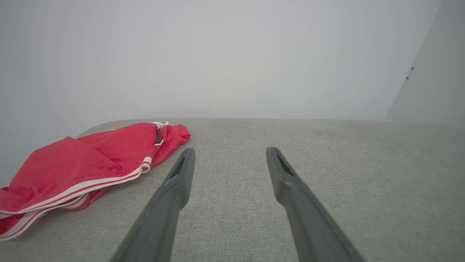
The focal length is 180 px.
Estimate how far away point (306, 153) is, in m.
0.329
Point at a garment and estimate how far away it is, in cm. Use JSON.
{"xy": [84, 167], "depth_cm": 22.9}
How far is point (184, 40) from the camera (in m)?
0.517
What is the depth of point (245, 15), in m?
0.496
